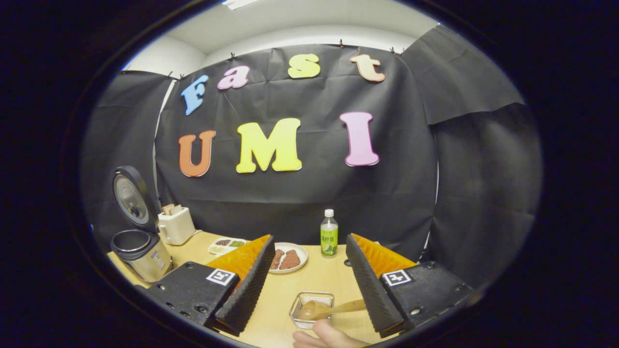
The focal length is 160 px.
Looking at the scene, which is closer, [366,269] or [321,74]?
[366,269]

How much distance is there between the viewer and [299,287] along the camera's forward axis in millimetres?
347

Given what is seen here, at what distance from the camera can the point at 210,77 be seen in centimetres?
71.9

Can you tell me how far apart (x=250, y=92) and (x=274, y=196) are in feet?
2.35

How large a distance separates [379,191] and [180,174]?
1.20 meters

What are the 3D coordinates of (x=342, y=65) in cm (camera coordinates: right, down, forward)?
(20.0, -78.3, 69.5)

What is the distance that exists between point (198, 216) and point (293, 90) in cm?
103.8

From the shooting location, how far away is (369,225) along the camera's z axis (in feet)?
2.39

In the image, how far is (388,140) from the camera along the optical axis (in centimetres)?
69.1

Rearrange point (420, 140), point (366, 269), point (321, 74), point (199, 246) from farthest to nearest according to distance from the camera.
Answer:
1. point (321, 74)
2. point (420, 140)
3. point (199, 246)
4. point (366, 269)

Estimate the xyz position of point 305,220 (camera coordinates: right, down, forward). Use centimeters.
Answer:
(-2.1, 24.8, 75.2)

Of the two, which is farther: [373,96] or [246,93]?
[246,93]

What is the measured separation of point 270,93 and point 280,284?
1012mm

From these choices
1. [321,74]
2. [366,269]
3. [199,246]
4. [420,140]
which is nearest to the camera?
[366,269]

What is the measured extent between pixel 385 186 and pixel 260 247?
72.4 cm

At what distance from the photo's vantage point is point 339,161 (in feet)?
2.38

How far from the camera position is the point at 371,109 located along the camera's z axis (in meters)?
0.68

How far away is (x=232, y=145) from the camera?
77.5 centimetres

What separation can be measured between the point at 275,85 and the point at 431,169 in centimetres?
102.9

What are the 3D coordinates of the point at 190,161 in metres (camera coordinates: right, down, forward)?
(-0.747, -0.111, 0.758)

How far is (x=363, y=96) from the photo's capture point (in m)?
0.69

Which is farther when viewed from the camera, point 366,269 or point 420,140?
point 420,140

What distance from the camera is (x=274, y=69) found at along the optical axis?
73.1 centimetres
